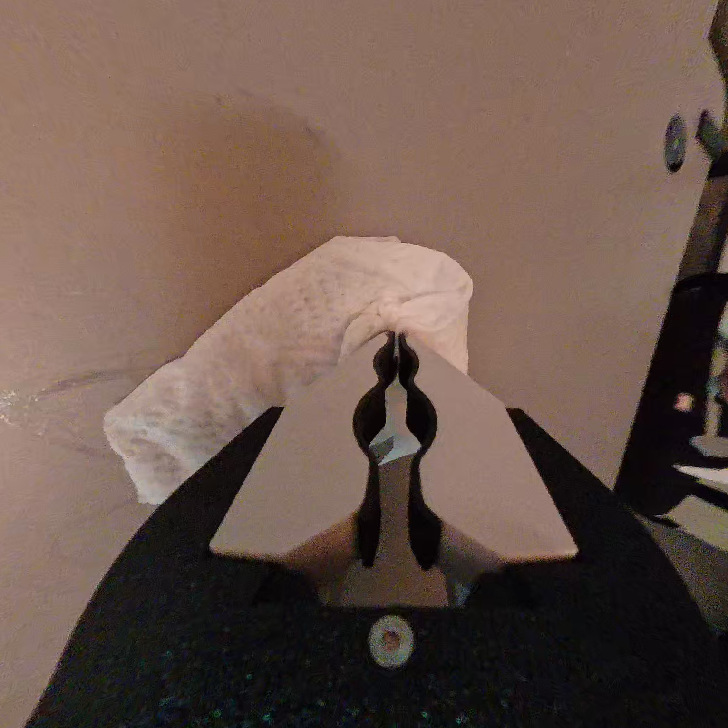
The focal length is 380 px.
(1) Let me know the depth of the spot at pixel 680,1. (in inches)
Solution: Close to 9.1 in.
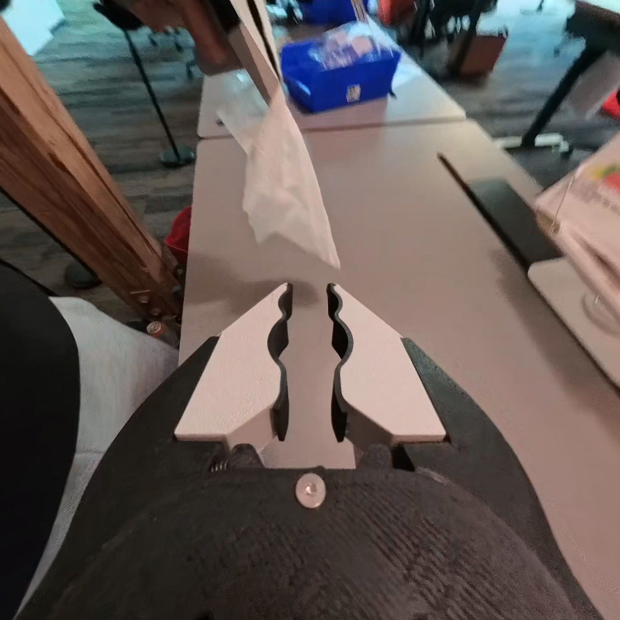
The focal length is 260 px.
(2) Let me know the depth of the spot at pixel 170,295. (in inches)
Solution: Close to 44.9 in.
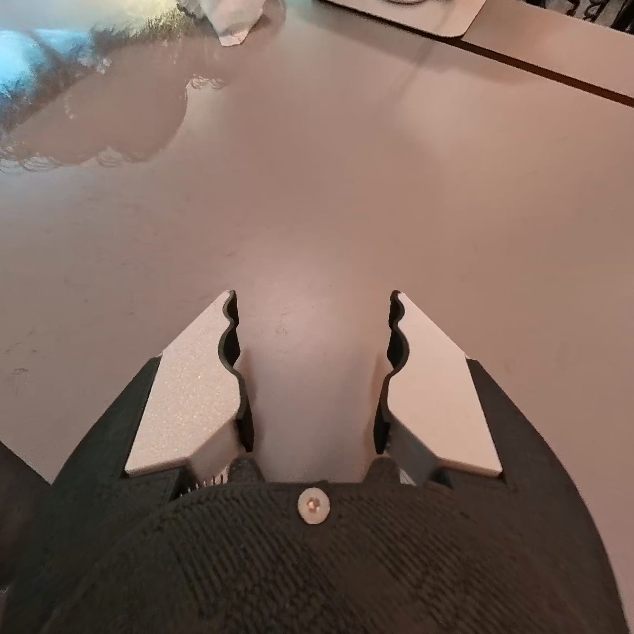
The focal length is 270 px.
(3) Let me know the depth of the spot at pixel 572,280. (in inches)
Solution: Close to 8.8 in.
